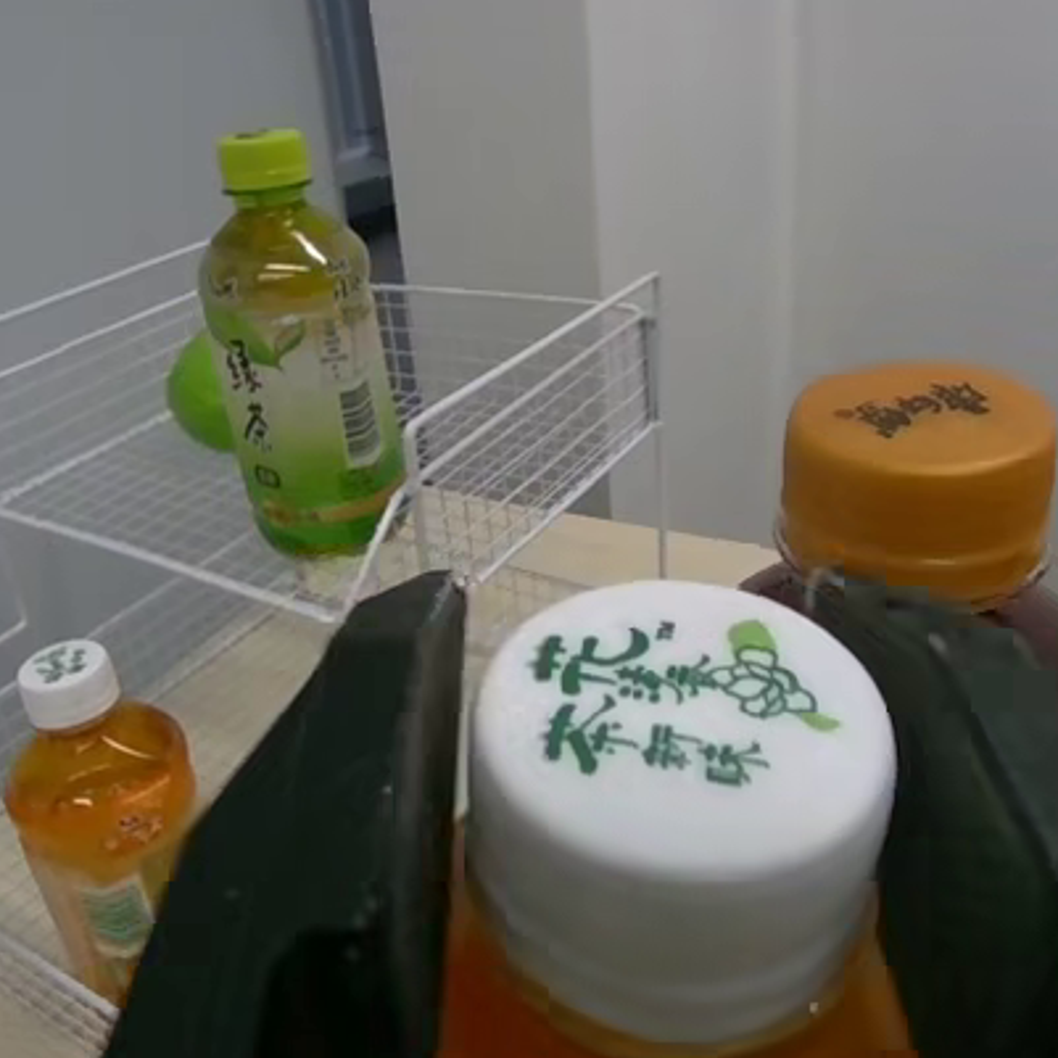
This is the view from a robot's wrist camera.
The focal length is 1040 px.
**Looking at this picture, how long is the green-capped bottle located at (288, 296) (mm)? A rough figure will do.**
Around 154 mm

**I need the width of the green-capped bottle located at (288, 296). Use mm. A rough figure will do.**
Around 60 mm

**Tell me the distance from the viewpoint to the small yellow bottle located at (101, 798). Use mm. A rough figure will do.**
Around 347 mm

